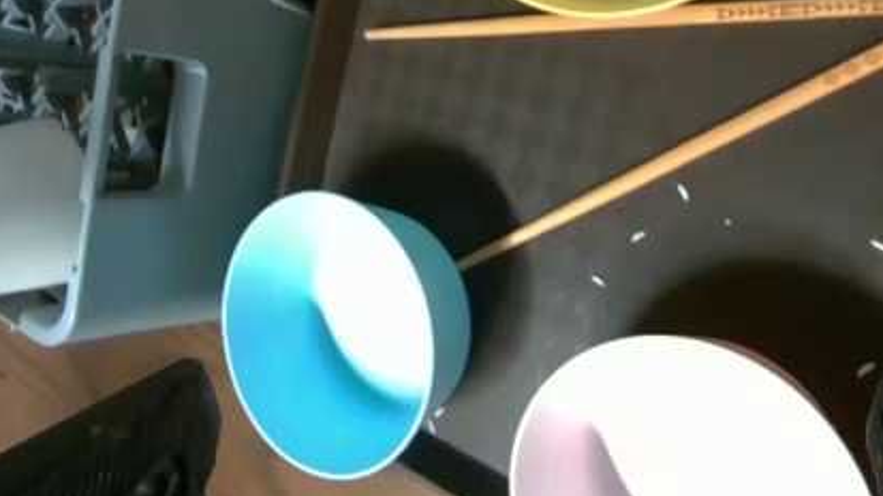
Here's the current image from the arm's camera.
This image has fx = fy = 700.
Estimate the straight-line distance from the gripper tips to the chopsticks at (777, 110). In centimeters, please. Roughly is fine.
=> About 18 cm from the chopsticks at (777, 110).
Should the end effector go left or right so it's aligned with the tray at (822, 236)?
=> Right, I think.
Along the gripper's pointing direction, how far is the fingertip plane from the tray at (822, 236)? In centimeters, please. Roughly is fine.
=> The tray at (822, 236) is 14 cm ahead.
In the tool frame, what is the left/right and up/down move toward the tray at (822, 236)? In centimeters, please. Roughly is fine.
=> It's 10 cm to the right and 5 cm down.
